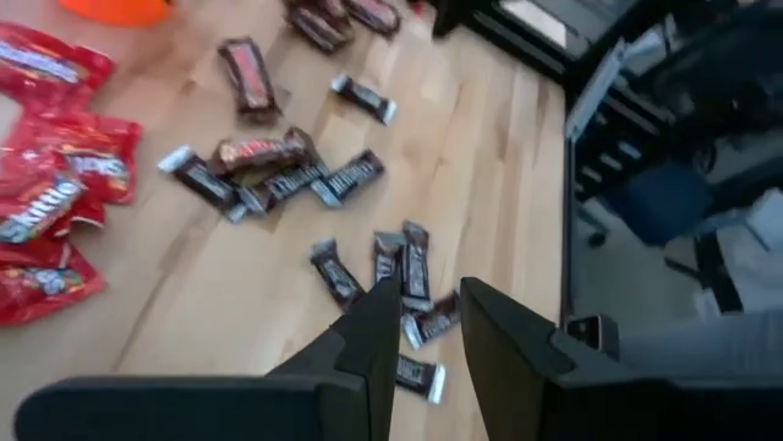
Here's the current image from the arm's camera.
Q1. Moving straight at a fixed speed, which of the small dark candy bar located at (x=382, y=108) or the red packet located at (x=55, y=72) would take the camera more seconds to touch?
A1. the small dark candy bar

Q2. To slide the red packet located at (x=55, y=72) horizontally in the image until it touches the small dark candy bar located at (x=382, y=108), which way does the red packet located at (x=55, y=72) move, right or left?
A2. right

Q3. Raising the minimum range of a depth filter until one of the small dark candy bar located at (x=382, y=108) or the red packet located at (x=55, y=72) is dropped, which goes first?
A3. the red packet

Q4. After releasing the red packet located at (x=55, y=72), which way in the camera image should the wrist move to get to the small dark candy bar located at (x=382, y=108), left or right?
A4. right

